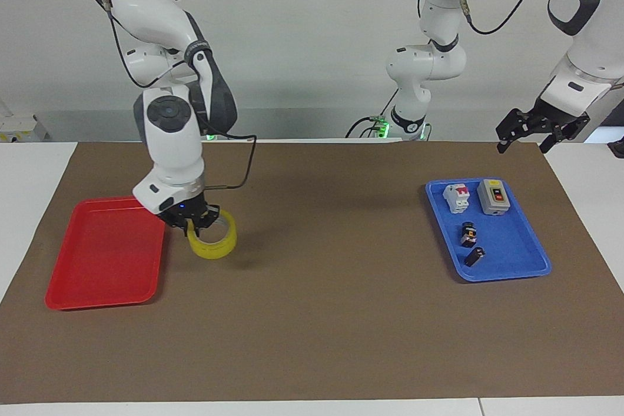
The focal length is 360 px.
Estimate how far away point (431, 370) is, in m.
0.821
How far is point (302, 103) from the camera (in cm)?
187.4
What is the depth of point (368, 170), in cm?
118.1
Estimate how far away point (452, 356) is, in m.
0.841
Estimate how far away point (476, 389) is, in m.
0.799
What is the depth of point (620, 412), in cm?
78.5
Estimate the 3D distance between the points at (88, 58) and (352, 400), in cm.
173.4
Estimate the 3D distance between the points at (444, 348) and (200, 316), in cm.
58.9
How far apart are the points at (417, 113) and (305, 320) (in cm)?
81.9
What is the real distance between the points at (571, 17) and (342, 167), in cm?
71.4
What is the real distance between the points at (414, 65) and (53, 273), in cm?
116.5
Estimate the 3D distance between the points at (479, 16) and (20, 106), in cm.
218.6
